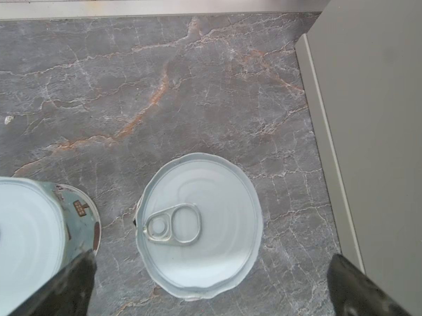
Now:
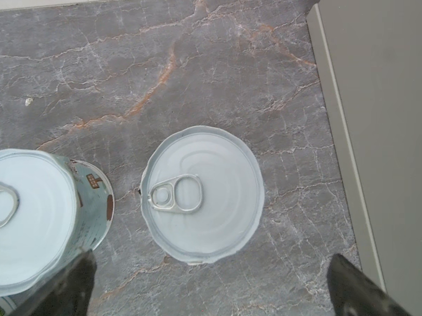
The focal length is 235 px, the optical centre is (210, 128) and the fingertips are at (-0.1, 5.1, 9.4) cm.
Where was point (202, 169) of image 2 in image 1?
[200, 198]
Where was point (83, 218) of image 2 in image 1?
[70, 252]
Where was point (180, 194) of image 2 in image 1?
[177, 224]
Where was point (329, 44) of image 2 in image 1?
[317, 71]
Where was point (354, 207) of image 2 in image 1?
[343, 230]
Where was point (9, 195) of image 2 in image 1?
out of view
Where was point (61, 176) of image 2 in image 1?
[49, 206]
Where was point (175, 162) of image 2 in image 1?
[172, 190]
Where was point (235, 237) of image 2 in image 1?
[233, 269]
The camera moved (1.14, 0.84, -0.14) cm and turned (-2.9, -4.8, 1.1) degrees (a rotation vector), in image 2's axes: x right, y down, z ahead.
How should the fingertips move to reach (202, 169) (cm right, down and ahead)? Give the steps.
Match in image 1: (200, 198)
Lens distortion: small
Without the rotation = (200, 198) rotated by (2.9, 4.8, -1.1) degrees = (221, 185)
Disparity in x = 221 - 202 = 19 px
Pixels from centre = 221 - 210 = 11 px
Depth = (focal length * move right - pixels from centre * move ahead) / disparity = (235 * 1.14 - 11 * (-0.14)) / 19 = (267.9 - (-1.54)) / 19 = 269.44 / 19 = 14.2 cm
Right of the camera ≈ -0.5 cm
Down from the camera ≈ 2.3 cm
From the fingertips = (right, down, depth) - fingertips = (-0.5, 2.3, 14.2) - (-0.1, 5.1, 9.4) = (-0.4, -2.8, 4.8) cm
Is that point where the fingertips would close? no
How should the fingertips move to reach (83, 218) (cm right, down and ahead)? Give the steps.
Match in image 1: (70, 252)
Lens distortion: small
Without the rotation = (70, 252) rotated by (2.9, 4.8, -1.1) degrees = (101, 235)
Disparity in x = 101 - 83 = 18 px
Pixels from centre = 101 - 210 = -109 px
Depth = (focal length * move right - pixels from centre * move ahead) / disparity = (235 * 1.14 - (-109) * (-0.14)) / 18 = (267.9 - 15.26) / 18 = 252.64 / 18 = 14.0 cm
Right of the camera ≈ -7.5 cm
Down from the camera ≈ 5.1 cm
From the fingertips = (right, down, depth) - fingertips = (-7.5, 5.1, 14.0) - (-0.1, 5.1, 9.4) = (-7.4, 0.0, 4.6) cm
Is that point where the fingertips would close? no
